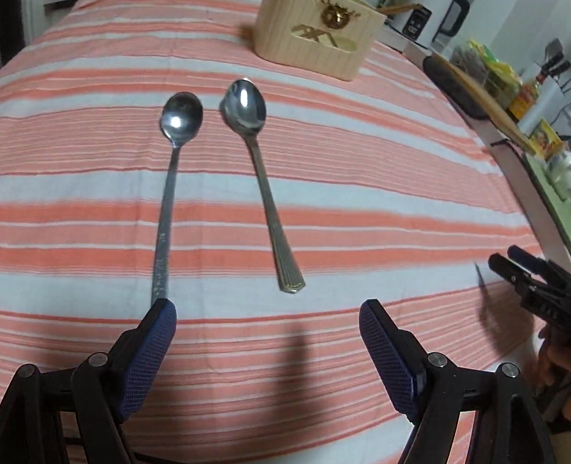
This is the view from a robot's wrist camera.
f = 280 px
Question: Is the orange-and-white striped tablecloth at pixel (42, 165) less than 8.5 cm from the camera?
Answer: no

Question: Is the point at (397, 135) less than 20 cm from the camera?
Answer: no

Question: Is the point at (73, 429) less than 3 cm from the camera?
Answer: no

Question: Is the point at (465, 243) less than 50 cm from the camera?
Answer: yes

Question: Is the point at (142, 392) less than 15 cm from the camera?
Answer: yes

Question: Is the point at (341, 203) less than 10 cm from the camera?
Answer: no

